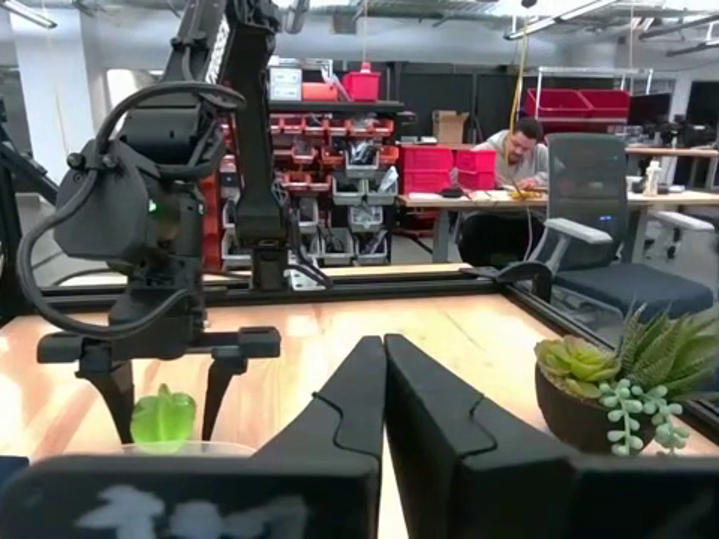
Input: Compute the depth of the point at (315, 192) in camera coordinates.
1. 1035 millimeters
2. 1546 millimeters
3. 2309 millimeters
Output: 3. 2309 millimeters
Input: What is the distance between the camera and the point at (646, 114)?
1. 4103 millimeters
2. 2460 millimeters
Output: 1. 4103 millimeters
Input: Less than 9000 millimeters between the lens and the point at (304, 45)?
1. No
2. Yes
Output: 2. Yes
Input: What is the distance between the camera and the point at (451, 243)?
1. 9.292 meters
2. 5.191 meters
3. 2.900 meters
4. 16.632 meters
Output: 3. 2.900 meters
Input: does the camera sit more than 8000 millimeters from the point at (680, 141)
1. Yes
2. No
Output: 2. No
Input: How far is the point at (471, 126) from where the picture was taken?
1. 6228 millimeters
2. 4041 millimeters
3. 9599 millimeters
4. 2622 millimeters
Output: 2. 4041 millimeters
